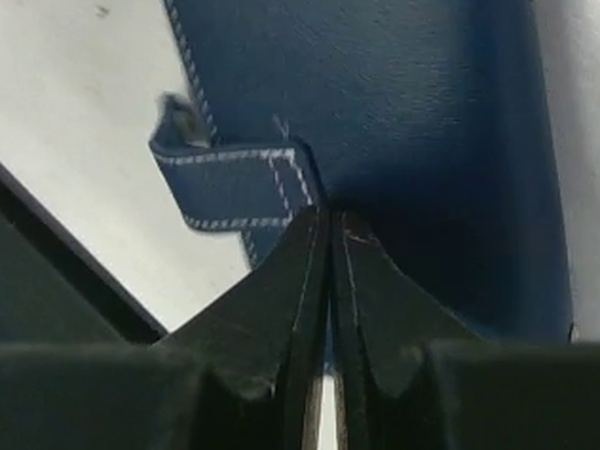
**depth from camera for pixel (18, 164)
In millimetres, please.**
around 304 millimetres

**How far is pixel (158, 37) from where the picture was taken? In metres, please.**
around 0.202 metres

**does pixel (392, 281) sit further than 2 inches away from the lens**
yes

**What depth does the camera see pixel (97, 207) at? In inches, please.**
around 10.9 inches

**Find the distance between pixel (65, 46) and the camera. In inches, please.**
around 9.3 inches

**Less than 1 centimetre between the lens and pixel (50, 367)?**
no

